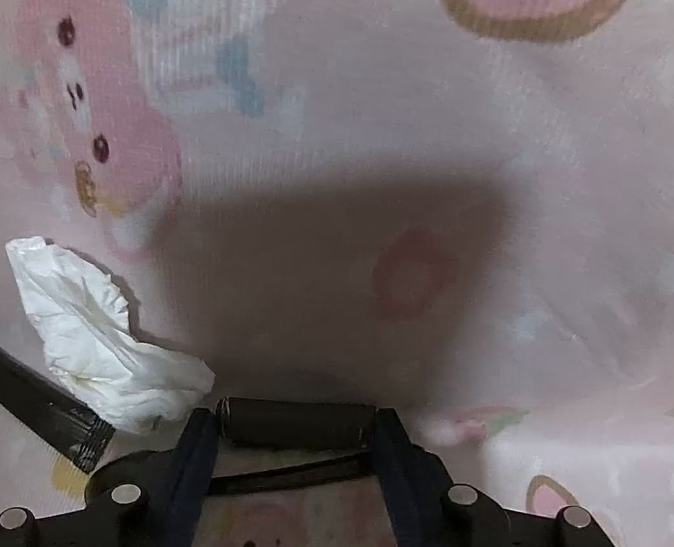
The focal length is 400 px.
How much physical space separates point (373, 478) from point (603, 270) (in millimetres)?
91

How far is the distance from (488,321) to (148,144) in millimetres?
83

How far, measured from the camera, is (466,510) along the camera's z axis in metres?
0.068

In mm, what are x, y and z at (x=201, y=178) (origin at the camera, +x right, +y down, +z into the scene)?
(-27, -19, 75)

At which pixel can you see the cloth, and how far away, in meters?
[425, 106], 0.058 meters

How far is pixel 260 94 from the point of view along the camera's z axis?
61mm

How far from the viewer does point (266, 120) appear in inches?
2.55

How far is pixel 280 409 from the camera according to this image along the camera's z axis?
4.49 inches

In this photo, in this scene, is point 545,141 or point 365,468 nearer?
point 545,141

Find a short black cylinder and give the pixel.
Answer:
(295, 422)

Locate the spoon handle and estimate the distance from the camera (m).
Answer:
(289, 470), 0.113 m

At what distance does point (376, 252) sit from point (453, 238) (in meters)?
0.016

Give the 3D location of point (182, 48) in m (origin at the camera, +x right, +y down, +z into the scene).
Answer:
(-0.024, -0.039, 0.056)

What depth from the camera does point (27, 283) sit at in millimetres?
94

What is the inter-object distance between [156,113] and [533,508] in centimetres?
15.7

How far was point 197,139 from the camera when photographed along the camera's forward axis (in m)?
0.069

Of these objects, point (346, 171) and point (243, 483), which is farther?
point (243, 483)

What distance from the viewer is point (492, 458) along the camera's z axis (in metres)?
0.119

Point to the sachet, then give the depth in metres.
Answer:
(29, 388), 0.116 metres

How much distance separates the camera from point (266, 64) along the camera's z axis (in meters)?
0.057

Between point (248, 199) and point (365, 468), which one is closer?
point (248, 199)
